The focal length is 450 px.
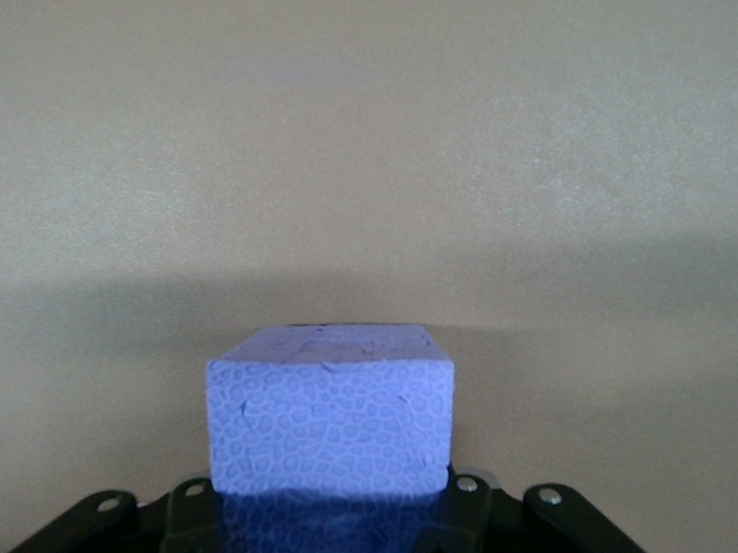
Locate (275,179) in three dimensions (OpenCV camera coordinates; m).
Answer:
(-0.037, -0.038, 0.171)

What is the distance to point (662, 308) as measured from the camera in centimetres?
16.7

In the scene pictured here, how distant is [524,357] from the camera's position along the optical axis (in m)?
0.17

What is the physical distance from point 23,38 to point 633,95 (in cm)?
23.2

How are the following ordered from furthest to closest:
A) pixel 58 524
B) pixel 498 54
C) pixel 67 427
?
pixel 67 427
pixel 498 54
pixel 58 524

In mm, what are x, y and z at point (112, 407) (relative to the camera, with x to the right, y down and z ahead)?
(-107, 53, 183)

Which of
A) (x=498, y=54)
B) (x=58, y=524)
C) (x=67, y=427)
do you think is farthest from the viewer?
(x=67, y=427)

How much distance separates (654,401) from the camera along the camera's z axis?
170mm

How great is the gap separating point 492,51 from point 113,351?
0.19m

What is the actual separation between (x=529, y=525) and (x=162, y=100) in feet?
0.61

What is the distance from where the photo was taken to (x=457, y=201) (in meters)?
0.17

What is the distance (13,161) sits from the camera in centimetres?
17.6

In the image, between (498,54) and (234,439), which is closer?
(234,439)

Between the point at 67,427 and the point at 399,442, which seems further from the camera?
the point at 67,427

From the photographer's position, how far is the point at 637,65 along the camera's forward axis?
16.0 cm

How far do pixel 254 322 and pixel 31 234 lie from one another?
0.10m

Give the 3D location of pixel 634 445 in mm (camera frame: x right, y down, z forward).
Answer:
(102, 65, 172)

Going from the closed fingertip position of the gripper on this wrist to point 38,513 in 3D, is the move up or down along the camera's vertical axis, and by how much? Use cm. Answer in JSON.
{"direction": "down", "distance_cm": 4.1}

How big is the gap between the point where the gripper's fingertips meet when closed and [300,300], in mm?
55

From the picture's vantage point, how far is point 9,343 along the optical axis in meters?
0.18

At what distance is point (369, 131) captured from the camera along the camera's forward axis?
0.548 feet

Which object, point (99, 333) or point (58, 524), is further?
point (99, 333)

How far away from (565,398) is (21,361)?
0.22 metres

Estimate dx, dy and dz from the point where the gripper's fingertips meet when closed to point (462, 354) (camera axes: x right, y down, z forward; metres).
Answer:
(0.046, -0.030, 0.008)

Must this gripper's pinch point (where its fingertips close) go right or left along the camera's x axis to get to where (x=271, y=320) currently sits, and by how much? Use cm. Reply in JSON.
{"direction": "left", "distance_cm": 2.9}

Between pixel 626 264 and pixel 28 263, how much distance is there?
0.23m

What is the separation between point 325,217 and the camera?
0.560 ft
